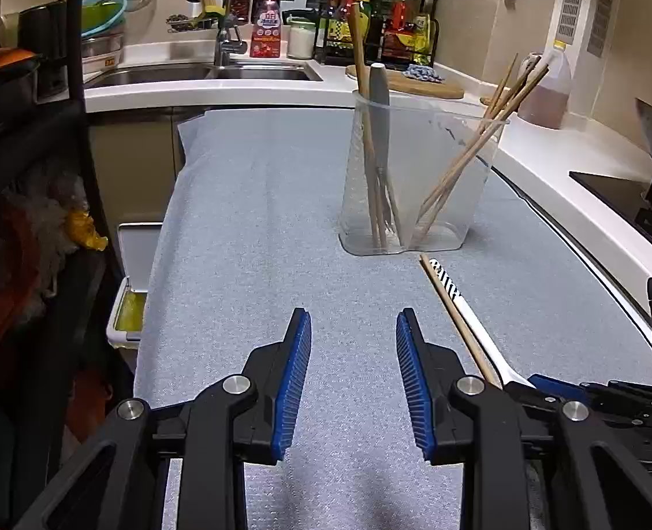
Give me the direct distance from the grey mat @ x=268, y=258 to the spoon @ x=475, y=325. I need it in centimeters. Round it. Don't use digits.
twenty centimetres

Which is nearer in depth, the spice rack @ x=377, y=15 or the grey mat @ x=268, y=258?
the grey mat

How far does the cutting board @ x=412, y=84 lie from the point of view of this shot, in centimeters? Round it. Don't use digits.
eighty-two centimetres

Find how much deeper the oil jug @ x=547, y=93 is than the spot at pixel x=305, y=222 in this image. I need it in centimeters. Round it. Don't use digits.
thirty-two centimetres

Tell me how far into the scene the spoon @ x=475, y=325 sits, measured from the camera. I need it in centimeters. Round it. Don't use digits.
twenty-nine centimetres

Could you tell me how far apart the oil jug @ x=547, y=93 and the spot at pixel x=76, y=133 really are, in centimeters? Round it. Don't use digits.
one hundred sixteen centimetres

